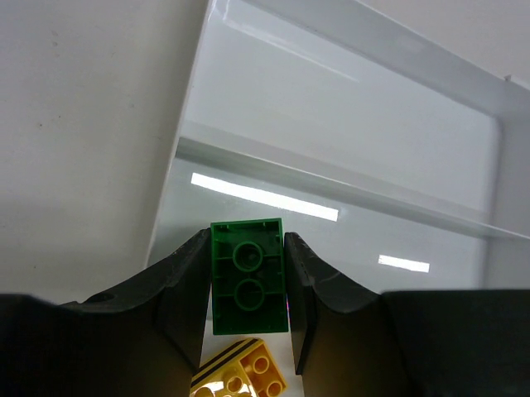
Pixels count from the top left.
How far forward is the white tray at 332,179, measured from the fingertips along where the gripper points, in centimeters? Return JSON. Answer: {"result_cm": 6.2}
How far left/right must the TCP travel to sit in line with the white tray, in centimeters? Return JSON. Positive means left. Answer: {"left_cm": -4.8}
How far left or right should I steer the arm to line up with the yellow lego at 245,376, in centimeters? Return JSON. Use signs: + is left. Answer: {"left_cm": 0.5}
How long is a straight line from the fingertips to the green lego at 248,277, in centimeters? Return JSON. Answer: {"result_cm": 1.9}
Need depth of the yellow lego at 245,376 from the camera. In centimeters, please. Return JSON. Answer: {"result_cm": 16.3}
